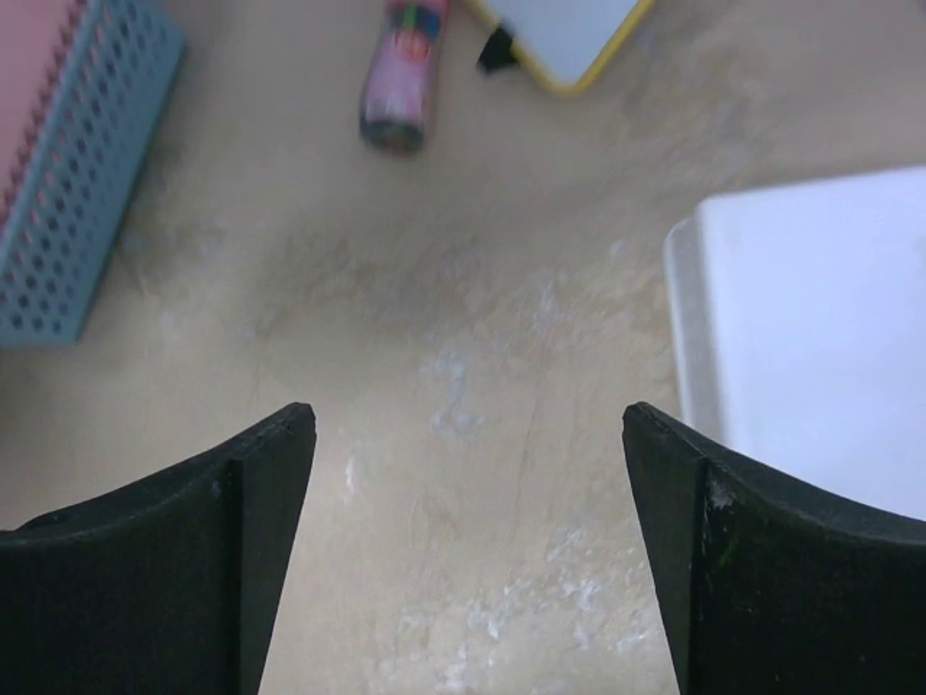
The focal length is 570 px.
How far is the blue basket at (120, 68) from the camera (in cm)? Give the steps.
Real size ≈ 7.5 cm
Edges: (32, 157), (131, 194)
Size in pixels = √((131 − 32)² + (194 − 157)²) = 106 px
Depth = focal length × real size ÷ size in pixels = 570 × 7.5 ÷ 106 = 40.3 cm
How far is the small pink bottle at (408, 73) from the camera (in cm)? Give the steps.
Real size ≈ 4.2 cm
Edges: (371, 68), (435, 78)
Size in pixels = √((435 − 371)² + (78 − 68)²) = 65 px
Depth = focal length × real size ÷ size in pixels = 570 × 4.2 ÷ 65 = 36.8 cm
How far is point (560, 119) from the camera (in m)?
0.379
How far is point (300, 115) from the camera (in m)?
0.426
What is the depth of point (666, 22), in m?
0.368
